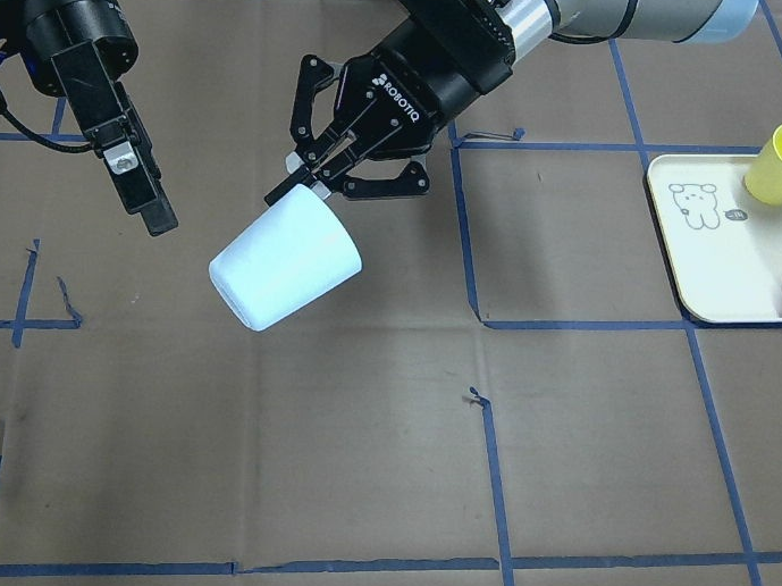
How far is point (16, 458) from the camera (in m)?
0.77
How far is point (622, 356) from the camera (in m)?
0.86
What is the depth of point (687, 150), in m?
0.99
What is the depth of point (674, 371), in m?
0.85
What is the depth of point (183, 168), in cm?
94.6
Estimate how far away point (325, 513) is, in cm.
76.2
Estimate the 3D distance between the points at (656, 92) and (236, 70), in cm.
55.1
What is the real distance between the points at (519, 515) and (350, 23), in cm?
65.1
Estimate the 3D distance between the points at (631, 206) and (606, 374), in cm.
21.9
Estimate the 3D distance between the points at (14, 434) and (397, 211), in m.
0.47
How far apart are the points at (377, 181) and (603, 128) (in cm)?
56.7
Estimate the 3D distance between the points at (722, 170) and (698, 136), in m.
0.05
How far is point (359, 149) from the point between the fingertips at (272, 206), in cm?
7.3
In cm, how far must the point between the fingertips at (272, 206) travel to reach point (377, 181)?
7.5
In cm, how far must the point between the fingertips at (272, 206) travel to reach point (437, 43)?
15.7
